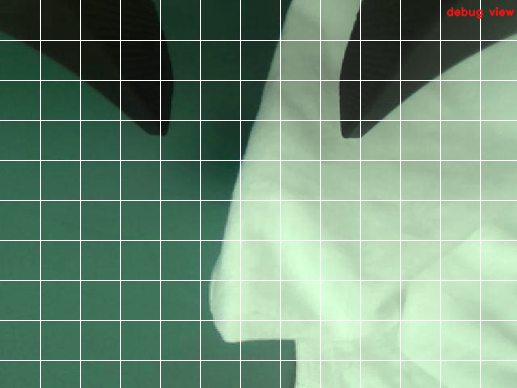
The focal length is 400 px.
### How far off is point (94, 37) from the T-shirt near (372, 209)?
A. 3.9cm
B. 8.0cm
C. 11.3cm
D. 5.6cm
C

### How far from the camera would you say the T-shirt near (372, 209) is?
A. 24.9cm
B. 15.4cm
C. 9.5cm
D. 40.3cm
B

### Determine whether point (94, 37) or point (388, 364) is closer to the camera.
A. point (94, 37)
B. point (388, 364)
A

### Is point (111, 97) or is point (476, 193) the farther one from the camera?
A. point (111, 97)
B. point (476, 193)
B

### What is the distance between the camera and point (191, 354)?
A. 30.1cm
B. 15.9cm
B

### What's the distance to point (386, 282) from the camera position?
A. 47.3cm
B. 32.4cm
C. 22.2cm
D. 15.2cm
D

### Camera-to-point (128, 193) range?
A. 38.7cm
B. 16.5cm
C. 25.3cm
B

